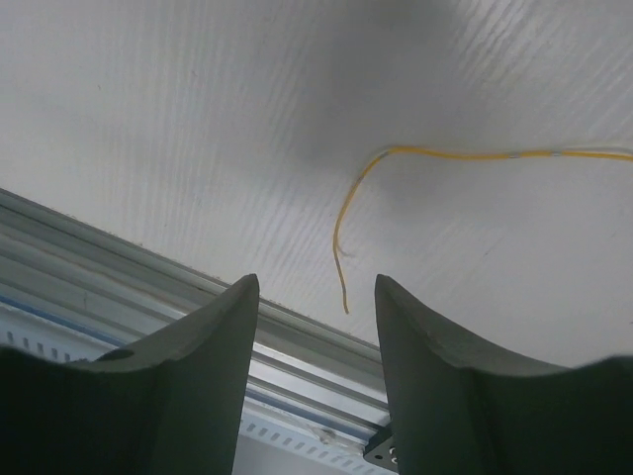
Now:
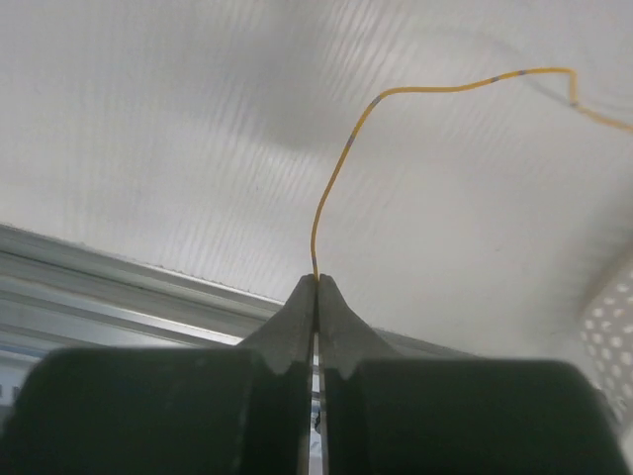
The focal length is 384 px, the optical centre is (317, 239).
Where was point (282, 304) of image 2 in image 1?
[345, 332]
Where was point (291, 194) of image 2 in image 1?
[371, 222]
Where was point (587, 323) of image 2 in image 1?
out of view
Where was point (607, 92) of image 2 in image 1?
out of view
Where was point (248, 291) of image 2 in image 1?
[309, 314]
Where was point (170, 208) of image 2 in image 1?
[232, 221]
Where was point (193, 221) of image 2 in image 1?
[256, 237]
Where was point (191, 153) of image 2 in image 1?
[259, 166]
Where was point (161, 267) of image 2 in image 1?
[219, 278]
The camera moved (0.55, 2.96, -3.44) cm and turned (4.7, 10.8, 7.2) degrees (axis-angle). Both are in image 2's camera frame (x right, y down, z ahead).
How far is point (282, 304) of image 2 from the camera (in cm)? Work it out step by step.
Same point in image 1: (345, 332)
Lens distortion: small
Without the rotation = (345, 332) rotated by (-4.7, -10.8, -7.2) degrees = (286, 366)
Parallax in y = 366 - 304 = 62 px
Pixels from centre = 366 - 239 = 127 px
Depth = (focal length * move down - pixels from centre * move ahead) / parallax = (384 * 2.96 - 127 * (-3.44)) / 62 = (1136.64 - (-436.88)) / 62 = 1573.52 / 62 = 25.4 cm
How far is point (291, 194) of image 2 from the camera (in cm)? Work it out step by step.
Same point in image 1: (371, 222)
Lens distortion: small
Without the rotation = (371, 222) rotated by (-4.7, -10.8, -7.2) degrees = (298, 251)
Parallax in y = 251 - 194 = 57 px
Pixels from centre = 251 - 239 = 12 px
Depth = (focal length * move down - pixels from centre * move ahead) / parallax = (384 * 2.96 - 12 * (-3.44)) / 57 = (1136.64 - (-41.28)) / 57 = 1177.92 / 57 = 20.7 cm
